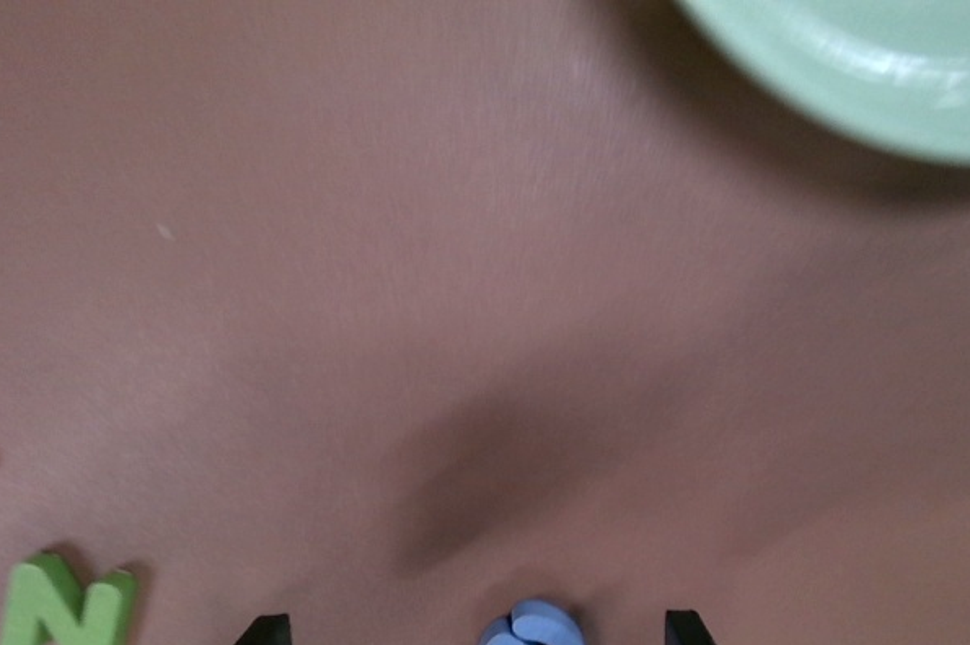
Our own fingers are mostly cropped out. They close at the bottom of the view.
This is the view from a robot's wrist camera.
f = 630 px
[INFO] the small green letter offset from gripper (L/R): 12 centimeters to the left
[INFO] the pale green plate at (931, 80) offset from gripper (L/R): 11 centimeters to the right
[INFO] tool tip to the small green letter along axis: 1 centimeter
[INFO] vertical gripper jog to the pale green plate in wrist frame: 14 centimeters up
